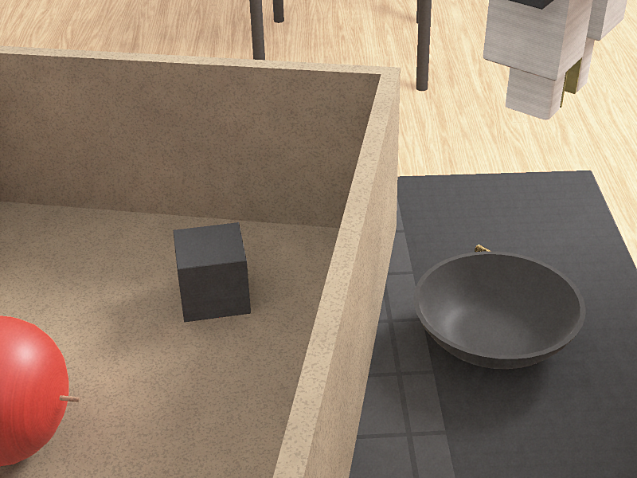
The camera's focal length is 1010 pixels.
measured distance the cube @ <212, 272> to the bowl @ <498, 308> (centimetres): 17.4
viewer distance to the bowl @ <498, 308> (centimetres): 61.2
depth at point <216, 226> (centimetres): 62.0
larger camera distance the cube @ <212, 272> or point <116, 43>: point <116, 43>
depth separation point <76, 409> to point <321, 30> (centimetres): 209.1
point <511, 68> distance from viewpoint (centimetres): 36.0
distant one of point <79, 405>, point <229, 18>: point <229, 18>
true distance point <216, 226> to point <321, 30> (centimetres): 209.4
